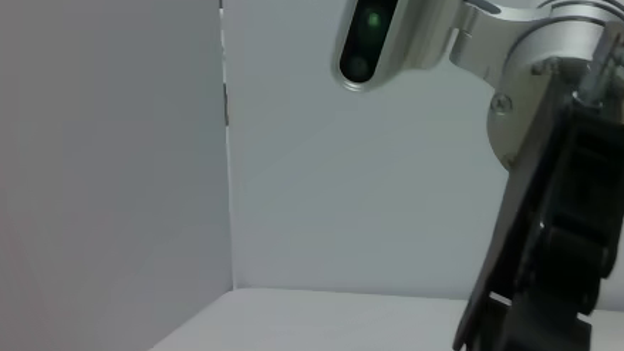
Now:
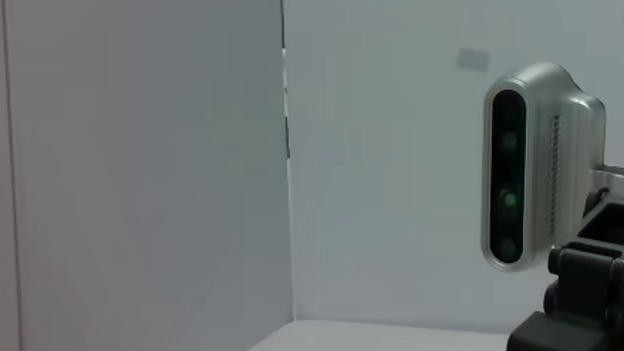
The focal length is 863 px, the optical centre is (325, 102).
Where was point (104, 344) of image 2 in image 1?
[35, 325]
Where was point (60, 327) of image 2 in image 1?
out of view
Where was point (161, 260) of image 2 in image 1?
[94, 236]
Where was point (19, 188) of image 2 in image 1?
out of view
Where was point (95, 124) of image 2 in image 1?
[22, 95]
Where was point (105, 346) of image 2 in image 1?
[36, 327]
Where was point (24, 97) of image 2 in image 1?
out of view
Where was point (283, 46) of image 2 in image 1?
[221, 9]
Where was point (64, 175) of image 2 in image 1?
out of view
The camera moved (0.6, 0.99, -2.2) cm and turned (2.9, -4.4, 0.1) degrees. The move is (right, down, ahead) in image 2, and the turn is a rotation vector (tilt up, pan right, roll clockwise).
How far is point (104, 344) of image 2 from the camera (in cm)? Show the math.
Same point in image 1: (35, 325)
Lens distortion: small
With the camera's turn undone = (35, 325) rotated by (-2.9, 4.4, -0.1) degrees = (104, 367)
Disparity in y = 367 - 344 = 23 px
Pixels from centre = 367 - 102 = 265 px
Depth = (focal length * move down - pixels from centre * move ahead) / disparity = (863 * 0.99 - 265 * (-2.2)) / 23 = (854.37 - (-583)) / 23 = 1437.37 / 23 = 62.5 cm
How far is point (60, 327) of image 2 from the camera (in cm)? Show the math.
Same point in image 1: out of view, so can't triangulate
Depth by eye: about 58.5 cm
